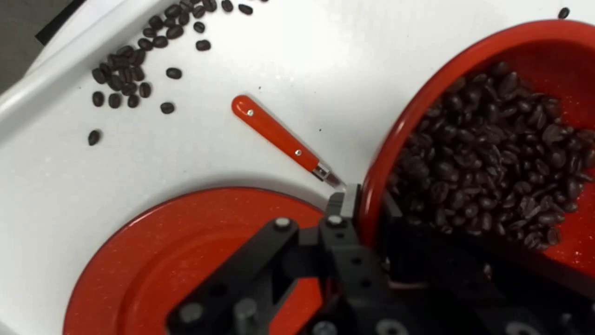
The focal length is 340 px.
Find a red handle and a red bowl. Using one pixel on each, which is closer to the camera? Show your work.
Red handle: pixel (247, 108), depth ~ 26.5 cm
Red bowl: pixel (552, 66), depth ~ 16.5 cm
Comparison: 16.5 < 26.5
Answer: red bowl
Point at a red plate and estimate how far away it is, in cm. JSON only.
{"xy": [166, 250], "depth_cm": 27.4}
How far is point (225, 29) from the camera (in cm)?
26.2
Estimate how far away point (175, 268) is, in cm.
28.6
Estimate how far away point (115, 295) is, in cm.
26.8
